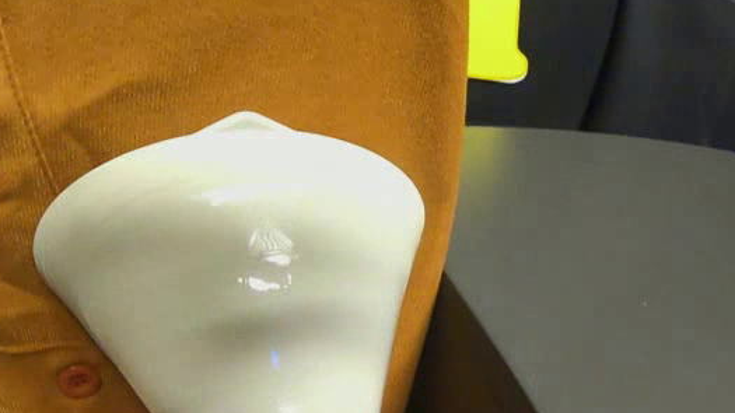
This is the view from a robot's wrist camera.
- distance camera point 625,350
Answer in m. Reply in plain English.
- It's roughly 0.136 m from the lens.
- How far into the scene is point 436,119, counting from the camera (m)? Reply in plain English.
- Somewhere near 0.126 m.
- Depth to point 515,38, please. Answer in m. Reply in plain English.
- Maybe 0.671 m.
